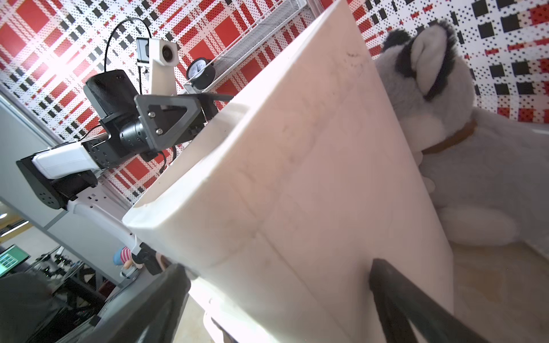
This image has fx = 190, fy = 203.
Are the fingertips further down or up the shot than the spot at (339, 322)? Up
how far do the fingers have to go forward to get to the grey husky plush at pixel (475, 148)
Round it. Roughly 0.12 m
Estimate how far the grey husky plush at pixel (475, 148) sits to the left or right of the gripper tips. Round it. 0.20 m to the right
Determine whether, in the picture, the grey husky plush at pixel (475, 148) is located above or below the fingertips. Above
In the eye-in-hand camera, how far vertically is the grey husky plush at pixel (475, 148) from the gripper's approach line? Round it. 0.02 m up
